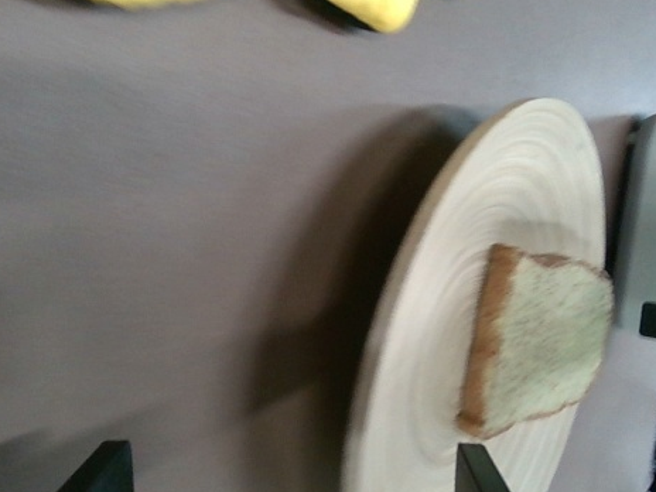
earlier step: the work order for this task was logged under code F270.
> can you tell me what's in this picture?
a slice of bread sits on a round, pale wooden-looking plate on a greyish surface, with bits of something yellow at the top edge, part of a grey object at the right and dark gripper tips at the bottom.
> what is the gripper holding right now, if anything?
it doesn't look like it's holding anything; the dark tips are apart with nothing gripped between them.
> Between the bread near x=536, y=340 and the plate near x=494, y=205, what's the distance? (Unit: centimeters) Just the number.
9.0
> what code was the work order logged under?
it was logged under F270.
